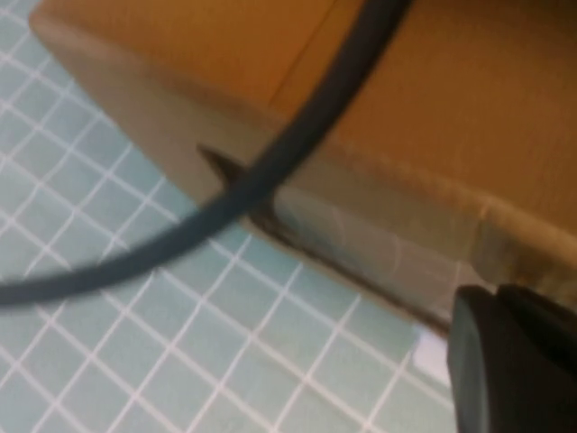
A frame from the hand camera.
**Camera distance of point column 37, row 372?**
0.42 metres

**I want to know how far point column 58, row 341 is from the camera.**
0.42 metres

**I want to know how far point column 57, row 95 is from the camera.**
0.53 metres

**Depth of point column 111, row 249 from the viewer?**
0.45 metres

